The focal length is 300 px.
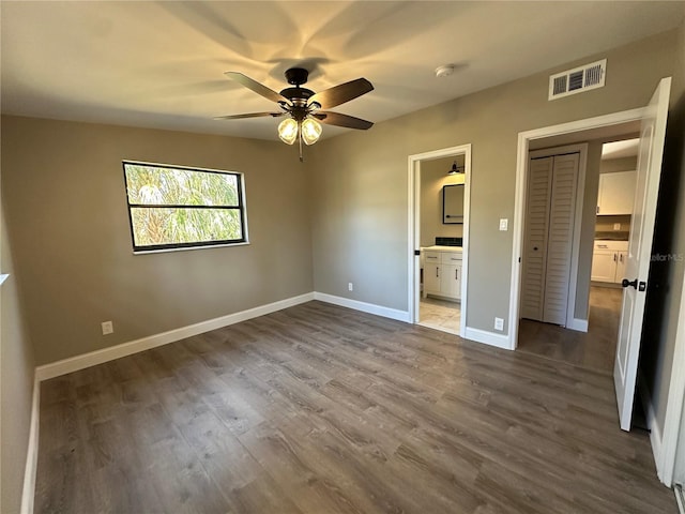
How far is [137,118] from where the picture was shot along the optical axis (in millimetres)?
2994

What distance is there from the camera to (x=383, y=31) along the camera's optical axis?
71.9 inches

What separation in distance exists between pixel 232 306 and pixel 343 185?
2.33 metres

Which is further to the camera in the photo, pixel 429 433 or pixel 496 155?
pixel 496 155

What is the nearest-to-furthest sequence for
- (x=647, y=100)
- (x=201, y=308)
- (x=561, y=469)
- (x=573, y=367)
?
(x=561, y=469) < (x=647, y=100) < (x=573, y=367) < (x=201, y=308)

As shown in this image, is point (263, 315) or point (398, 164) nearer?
point (398, 164)

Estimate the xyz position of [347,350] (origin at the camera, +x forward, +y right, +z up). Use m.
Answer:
(3.14, 0.05, -1.00)

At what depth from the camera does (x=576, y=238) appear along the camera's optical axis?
342 cm

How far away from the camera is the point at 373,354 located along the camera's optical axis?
9.93 ft

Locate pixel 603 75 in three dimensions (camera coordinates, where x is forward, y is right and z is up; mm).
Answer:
(2238, 1972, 1373)

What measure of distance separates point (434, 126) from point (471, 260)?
153cm

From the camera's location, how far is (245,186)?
161 inches

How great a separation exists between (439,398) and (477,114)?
2.66m

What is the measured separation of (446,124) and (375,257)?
6.05 ft

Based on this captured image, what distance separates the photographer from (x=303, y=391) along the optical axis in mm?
2447

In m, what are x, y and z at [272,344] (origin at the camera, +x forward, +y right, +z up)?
(3.37, -0.80, -0.99)

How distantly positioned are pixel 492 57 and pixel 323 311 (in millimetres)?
3519

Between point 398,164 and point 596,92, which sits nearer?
point 596,92

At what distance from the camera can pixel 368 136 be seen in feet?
12.8

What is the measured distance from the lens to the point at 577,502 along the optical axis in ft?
4.74

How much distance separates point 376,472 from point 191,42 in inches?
110

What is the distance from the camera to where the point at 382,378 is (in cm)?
259

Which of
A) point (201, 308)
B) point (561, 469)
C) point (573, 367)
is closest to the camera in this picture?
point (561, 469)
